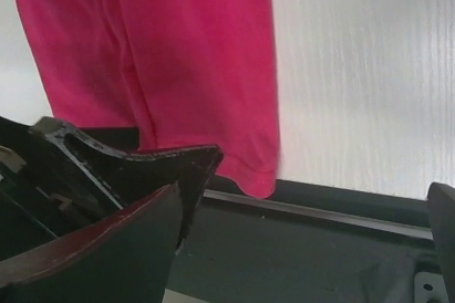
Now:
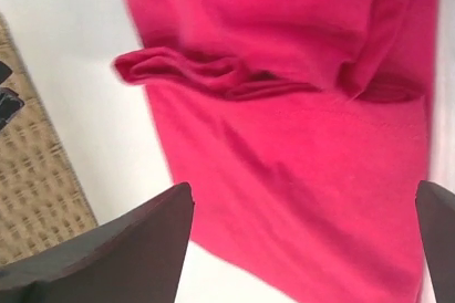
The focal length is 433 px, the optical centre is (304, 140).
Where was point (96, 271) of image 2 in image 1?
on the gripper
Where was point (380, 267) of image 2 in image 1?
out of view
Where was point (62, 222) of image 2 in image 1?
out of view
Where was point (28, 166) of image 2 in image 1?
out of view
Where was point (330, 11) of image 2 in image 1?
out of view
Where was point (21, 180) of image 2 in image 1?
out of view
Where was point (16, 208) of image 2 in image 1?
out of view
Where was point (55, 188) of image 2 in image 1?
out of view
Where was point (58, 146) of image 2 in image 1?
out of view
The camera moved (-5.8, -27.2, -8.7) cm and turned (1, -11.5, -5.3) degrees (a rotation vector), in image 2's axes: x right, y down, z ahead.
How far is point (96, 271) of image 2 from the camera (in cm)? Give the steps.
Match in image 1: it moves with the camera, so can't triangulate
Estimated depth ≈ 8.3 cm
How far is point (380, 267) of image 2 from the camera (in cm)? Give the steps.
Match in image 1: out of view, so can't triangulate
Estimated depth ≈ 26.4 cm
